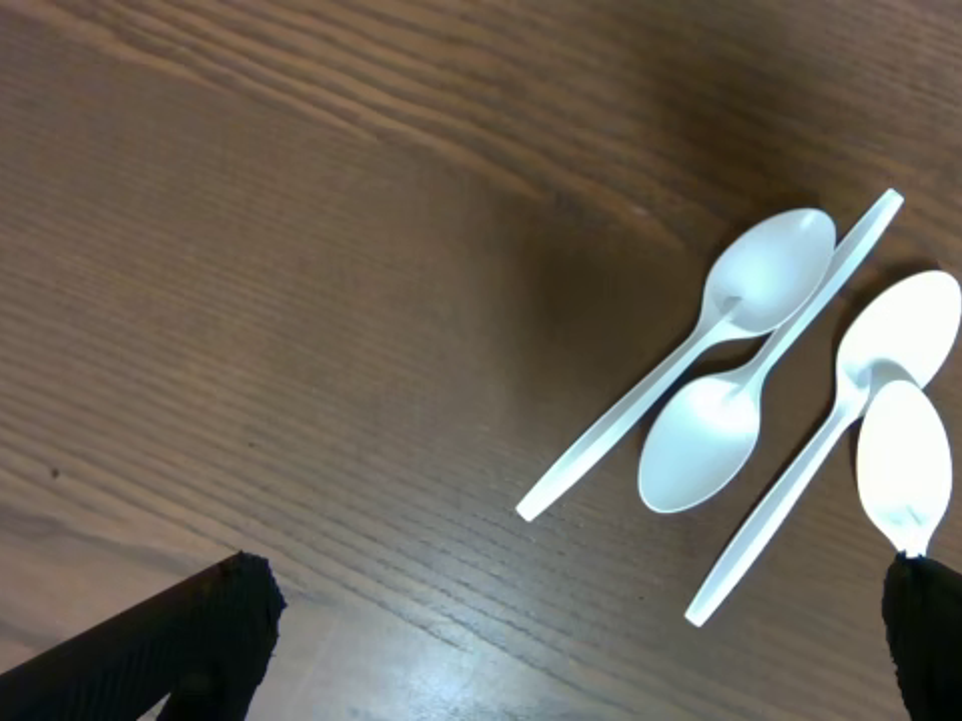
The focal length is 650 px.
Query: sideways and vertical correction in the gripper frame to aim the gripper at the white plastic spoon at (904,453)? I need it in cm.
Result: 12.9 to the right, 7.0 down
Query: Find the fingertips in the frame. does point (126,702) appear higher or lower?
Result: lower
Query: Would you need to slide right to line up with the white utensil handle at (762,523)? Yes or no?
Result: yes
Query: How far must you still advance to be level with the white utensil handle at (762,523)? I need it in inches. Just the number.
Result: 5.2
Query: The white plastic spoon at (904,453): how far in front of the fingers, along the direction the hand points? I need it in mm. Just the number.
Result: 139
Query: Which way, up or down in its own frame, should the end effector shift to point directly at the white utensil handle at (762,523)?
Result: down
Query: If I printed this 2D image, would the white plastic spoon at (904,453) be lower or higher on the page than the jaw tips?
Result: higher
